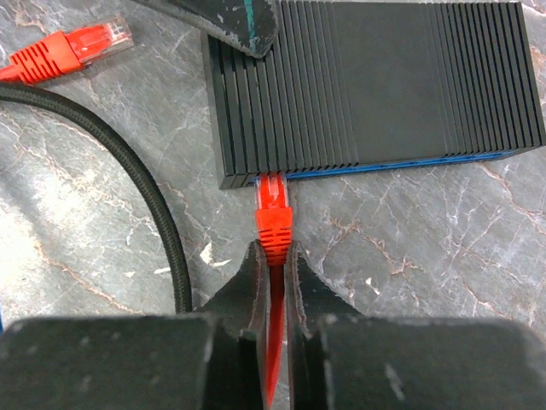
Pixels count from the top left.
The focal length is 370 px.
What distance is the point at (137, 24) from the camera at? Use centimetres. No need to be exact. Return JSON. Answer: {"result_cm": 15}
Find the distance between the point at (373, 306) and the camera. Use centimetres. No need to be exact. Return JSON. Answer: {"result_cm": 16}
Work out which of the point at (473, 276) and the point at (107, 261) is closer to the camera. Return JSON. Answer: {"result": "point at (107, 261)"}
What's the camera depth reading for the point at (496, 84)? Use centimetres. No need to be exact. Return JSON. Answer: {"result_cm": 15}
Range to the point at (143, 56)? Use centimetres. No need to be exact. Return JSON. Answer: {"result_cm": 15}
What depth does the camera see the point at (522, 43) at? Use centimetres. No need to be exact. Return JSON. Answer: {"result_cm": 16}
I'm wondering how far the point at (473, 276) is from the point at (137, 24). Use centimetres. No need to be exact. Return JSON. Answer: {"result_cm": 19}
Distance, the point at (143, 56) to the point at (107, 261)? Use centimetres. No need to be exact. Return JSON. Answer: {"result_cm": 8}
